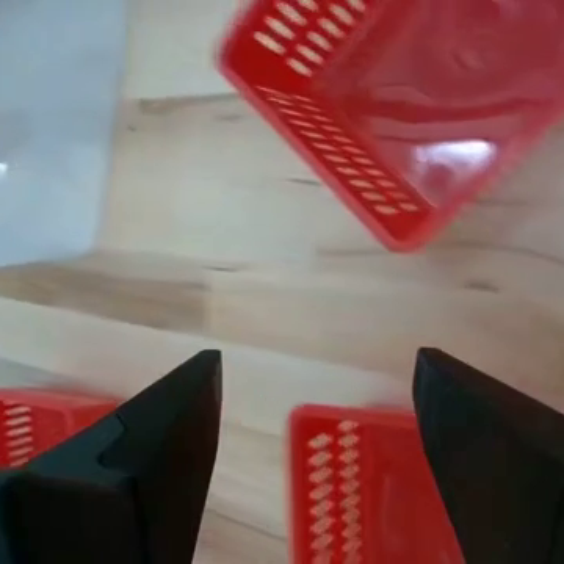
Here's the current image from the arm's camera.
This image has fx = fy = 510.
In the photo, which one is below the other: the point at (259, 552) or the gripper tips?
the point at (259, 552)

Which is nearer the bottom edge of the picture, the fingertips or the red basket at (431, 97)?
the fingertips

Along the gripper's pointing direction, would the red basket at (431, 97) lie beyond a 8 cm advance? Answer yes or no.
yes

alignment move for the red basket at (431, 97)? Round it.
right 7 cm, up 5 cm

